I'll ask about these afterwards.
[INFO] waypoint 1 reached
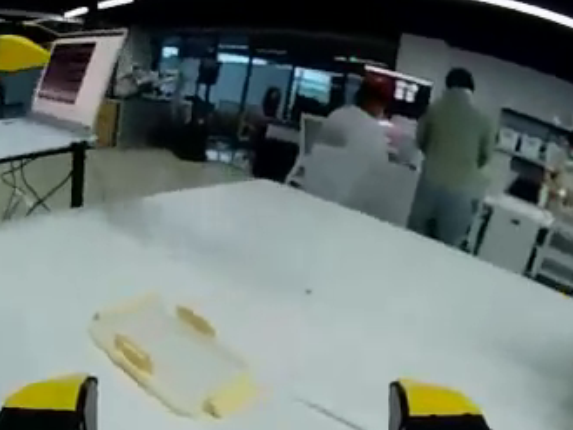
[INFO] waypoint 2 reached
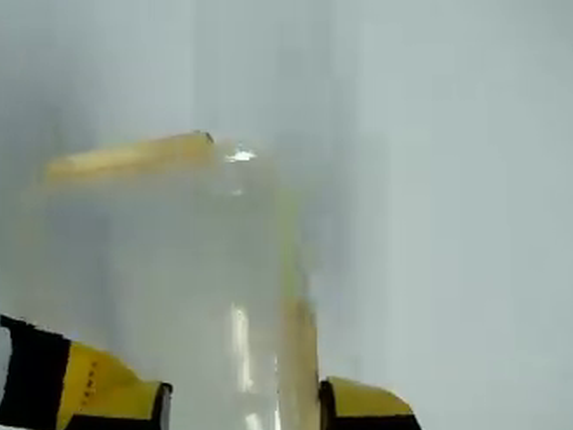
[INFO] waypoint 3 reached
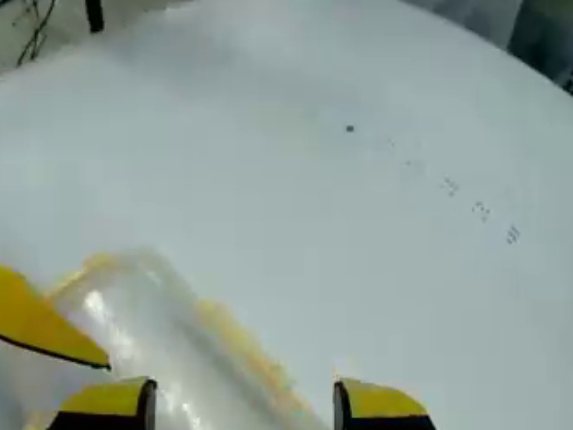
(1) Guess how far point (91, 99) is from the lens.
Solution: 48.6 cm
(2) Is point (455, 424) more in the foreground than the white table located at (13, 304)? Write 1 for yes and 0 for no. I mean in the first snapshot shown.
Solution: 1
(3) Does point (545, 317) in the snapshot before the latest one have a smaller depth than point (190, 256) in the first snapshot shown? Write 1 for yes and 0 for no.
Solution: 1
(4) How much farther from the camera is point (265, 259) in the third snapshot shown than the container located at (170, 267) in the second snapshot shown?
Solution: 11.6 cm
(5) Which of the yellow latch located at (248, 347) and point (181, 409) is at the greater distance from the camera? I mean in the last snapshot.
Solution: the yellow latch located at (248, 347)
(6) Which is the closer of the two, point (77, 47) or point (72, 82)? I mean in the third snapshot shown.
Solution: point (72, 82)
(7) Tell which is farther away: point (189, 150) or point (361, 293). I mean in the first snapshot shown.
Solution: point (189, 150)
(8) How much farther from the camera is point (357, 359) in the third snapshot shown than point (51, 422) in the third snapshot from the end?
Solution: 18.0 cm
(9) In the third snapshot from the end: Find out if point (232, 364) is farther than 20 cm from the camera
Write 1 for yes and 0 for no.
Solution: 1
